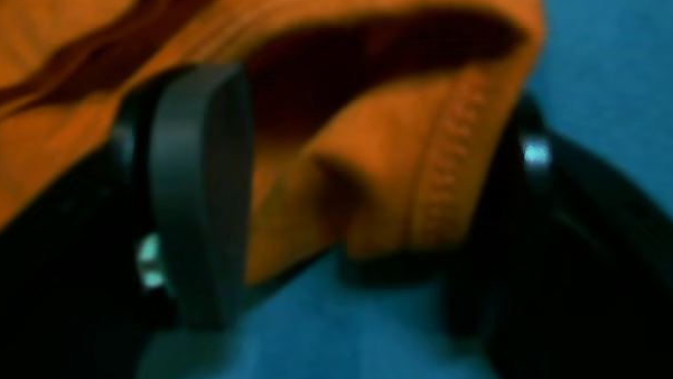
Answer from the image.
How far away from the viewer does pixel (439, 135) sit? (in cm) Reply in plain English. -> From the lens, pixel (439, 135) is about 8.9 centimeters away.
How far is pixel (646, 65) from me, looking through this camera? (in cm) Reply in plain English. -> The distance from the camera to pixel (646, 65) is 10.3 centimeters.
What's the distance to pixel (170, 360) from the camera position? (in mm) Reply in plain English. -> Pixel (170, 360) is at a depth of 148 millimeters.
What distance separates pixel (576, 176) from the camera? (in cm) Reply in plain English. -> In camera coordinates, pixel (576, 176) has a depth of 7.9 centimeters.
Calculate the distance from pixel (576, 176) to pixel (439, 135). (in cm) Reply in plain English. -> distance from pixel (576, 176) to pixel (439, 135) is roughly 2.0 centimeters
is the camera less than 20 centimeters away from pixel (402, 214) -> Yes
